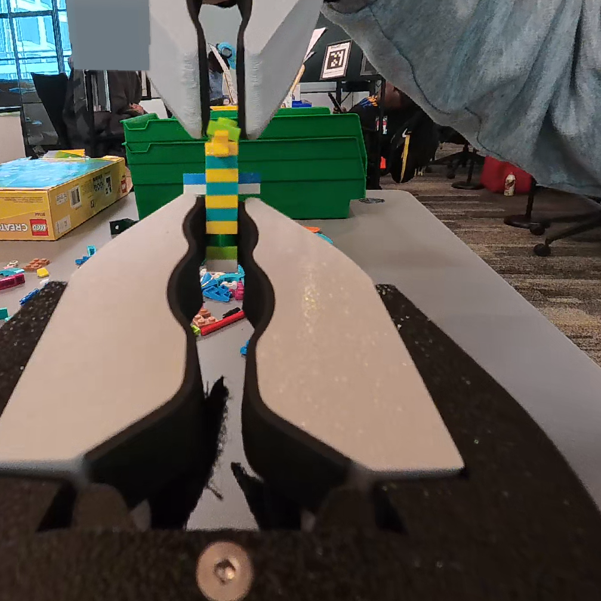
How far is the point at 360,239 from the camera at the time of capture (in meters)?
0.53

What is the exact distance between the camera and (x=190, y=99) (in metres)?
0.12

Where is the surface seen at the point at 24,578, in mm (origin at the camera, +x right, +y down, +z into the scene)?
(-28, 28, 49)

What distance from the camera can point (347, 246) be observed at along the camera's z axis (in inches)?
20.19

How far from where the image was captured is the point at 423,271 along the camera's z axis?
1.472 feet

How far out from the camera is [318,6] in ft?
0.39

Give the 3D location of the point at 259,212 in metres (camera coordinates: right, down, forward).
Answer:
(-0.011, -0.022, 0.115)

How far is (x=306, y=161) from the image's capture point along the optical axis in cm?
56.6

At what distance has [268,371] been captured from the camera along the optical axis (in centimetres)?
7.9

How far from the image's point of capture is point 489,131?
32.6 cm

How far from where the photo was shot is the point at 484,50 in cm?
27.3
